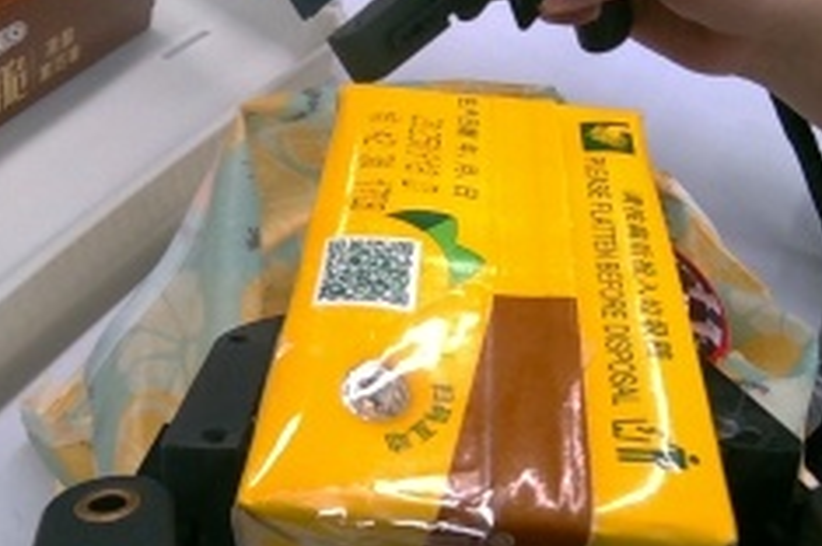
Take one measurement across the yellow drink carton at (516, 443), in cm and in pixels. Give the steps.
True size: about 4.2 cm
Edge pixels: (256, 424), (717, 459)
Apparent size = sqrt((717 - 256)^2 + (459 - 424)^2) = 462 px
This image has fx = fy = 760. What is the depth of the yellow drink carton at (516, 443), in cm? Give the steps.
Distance = focal length * true size / apparent size = 760 * 4.2 / 462 = 6.9 cm
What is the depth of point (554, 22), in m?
0.321
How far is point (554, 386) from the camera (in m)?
0.074
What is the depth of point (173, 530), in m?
0.070
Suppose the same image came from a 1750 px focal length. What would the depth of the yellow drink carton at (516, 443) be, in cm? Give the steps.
Distance = focal length * true size / apparent size = 1750 * 4.2 / 462 = 15.9 cm
